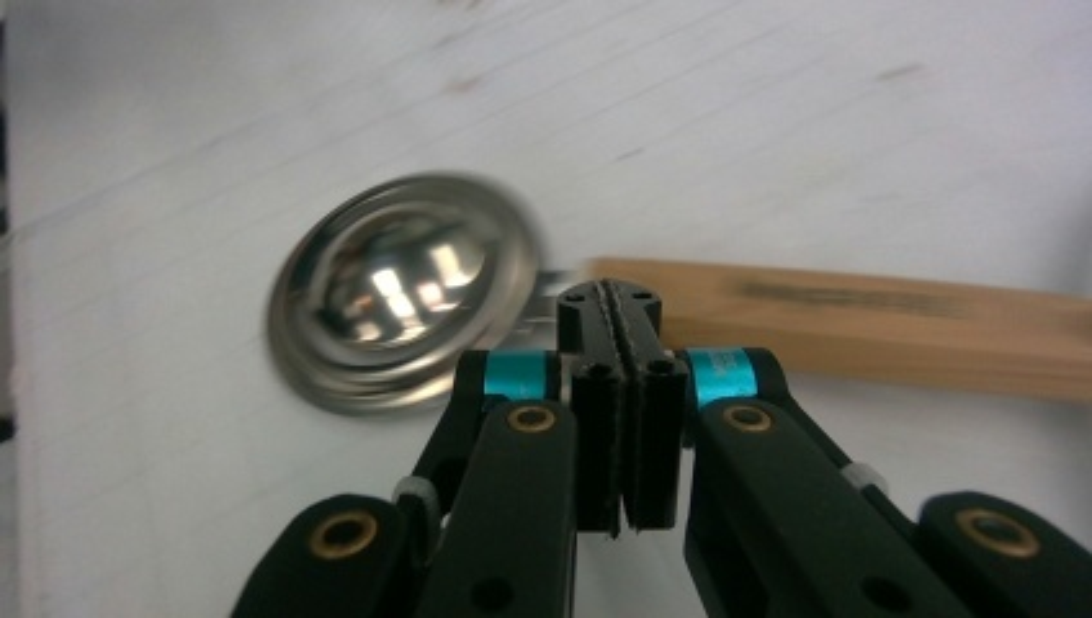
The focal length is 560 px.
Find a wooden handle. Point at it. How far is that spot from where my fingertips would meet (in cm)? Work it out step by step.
Where the fingertips would meet: pixel (589, 341), depth ≈ 11.2 cm
Wooden handle: pixel (972, 338), depth ≈ 10.3 cm
Forward = object depth - fingertip depth = 10.3 - 11.2 = -0.9 cm
Right of the fingertips ≈ 7.0 cm
Down from the fingertips ≈ -0.1 cm
Distance = √(forward² + right² + down²) = √((-0.9)² + 7.0² + (-0.1)²) = 7.1 cm
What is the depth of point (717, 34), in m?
0.188
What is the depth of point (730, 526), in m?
0.065
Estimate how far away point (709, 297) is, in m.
0.100
